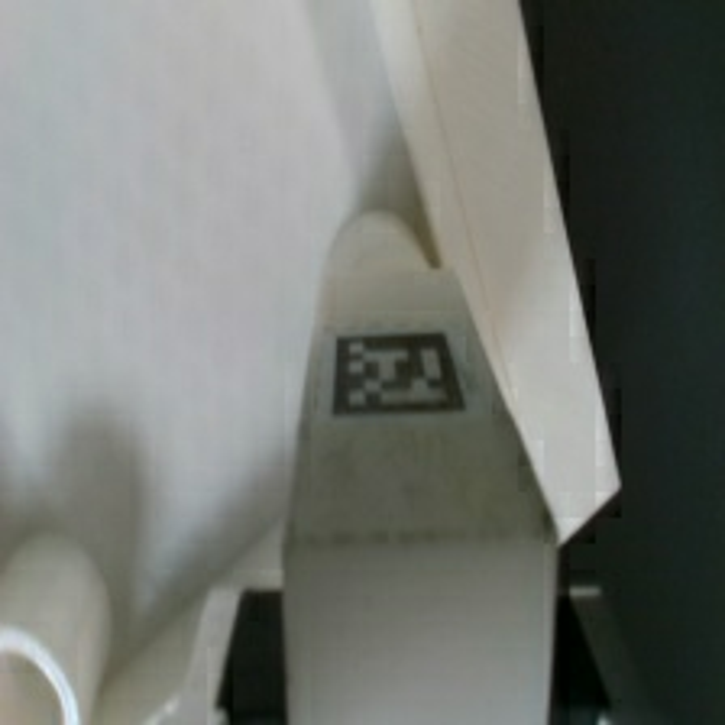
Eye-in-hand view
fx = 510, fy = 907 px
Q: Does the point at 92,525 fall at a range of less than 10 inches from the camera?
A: Yes.
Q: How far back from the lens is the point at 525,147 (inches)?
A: 4.6 inches.
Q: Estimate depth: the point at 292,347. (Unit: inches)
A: 6.0 inches.
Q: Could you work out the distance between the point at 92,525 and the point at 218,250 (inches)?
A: 2.5 inches.
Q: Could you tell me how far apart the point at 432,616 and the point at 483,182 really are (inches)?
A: 2.9 inches.
